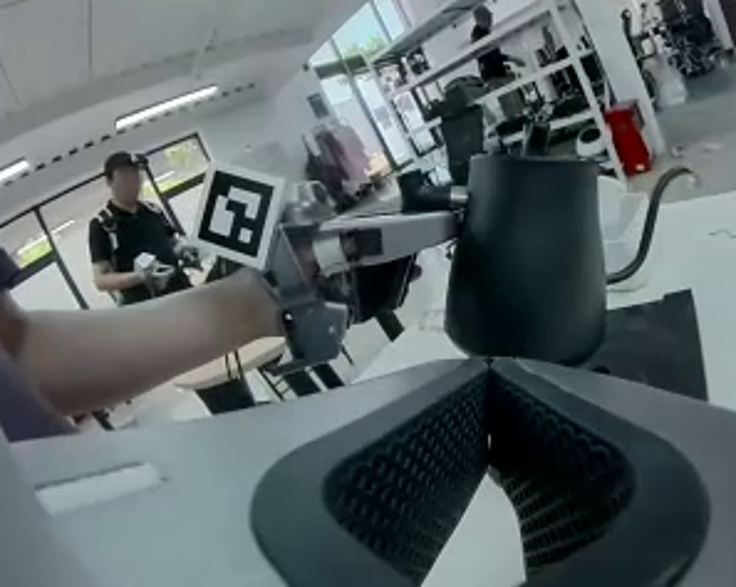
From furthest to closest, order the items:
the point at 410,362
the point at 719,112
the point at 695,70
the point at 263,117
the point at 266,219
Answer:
the point at 263,117 → the point at 695,70 → the point at 719,112 → the point at 410,362 → the point at 266,219

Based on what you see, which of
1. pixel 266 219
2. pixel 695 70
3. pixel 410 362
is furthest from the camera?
pixel 695 70

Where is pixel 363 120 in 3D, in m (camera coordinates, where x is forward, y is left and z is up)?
(4.836, 0.161, 2.312)

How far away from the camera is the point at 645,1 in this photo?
13.350 ft

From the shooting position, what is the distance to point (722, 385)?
0.733 feet

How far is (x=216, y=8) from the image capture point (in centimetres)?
275.0

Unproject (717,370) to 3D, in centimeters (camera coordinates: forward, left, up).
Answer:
(23.4, -27.4, -8.8)

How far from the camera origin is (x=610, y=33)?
6.195 feet

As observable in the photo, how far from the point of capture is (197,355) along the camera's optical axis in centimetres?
33.7

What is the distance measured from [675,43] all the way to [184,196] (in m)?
6.153

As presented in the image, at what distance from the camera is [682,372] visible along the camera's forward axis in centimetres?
23.4

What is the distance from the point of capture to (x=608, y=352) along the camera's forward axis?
0.981 ft

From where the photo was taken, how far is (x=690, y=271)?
0.329 metres

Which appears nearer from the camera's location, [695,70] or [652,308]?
[652,308]

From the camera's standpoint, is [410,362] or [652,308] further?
[410,362]

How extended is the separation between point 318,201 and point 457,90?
9.372ft

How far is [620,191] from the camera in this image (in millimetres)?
380

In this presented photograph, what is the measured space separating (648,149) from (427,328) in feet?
8.178

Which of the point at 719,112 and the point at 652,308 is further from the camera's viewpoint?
the point at 719,112

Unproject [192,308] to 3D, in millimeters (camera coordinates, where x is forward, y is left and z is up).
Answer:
(328, 146, -17)

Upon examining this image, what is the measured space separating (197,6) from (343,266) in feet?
11.648

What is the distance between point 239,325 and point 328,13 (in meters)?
4.638

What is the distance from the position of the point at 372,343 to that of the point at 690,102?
3407mm
